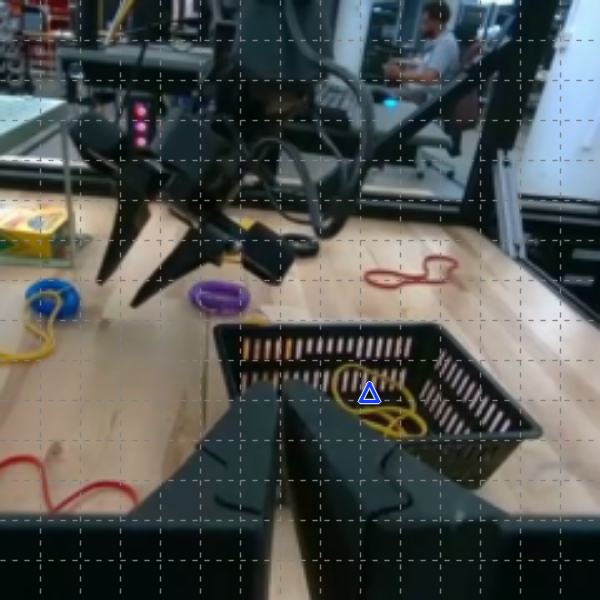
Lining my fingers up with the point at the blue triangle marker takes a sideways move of 8.3 cm to the right.
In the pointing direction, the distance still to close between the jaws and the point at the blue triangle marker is 22.9 cm.
